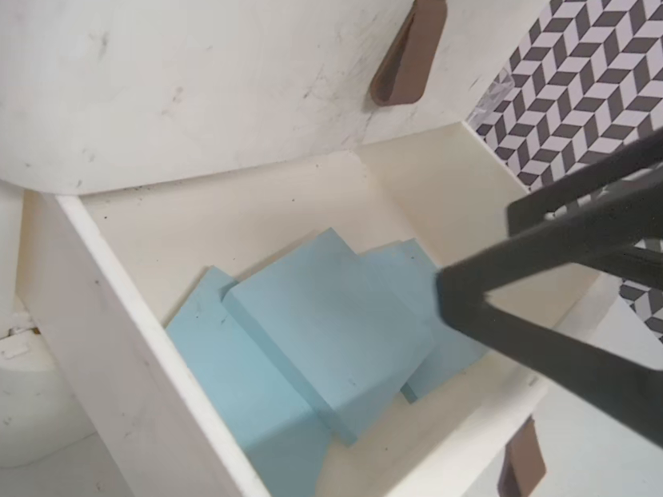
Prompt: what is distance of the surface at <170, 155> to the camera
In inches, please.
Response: It's about 6.2 in away.

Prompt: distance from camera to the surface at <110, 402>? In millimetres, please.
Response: Estimated at 146 mm.

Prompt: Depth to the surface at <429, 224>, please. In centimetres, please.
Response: About 34.0 cm.

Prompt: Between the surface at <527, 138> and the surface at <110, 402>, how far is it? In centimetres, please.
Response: My estimate is 77.4 cm.

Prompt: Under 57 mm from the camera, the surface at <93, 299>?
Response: no

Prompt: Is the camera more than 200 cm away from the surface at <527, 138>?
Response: no

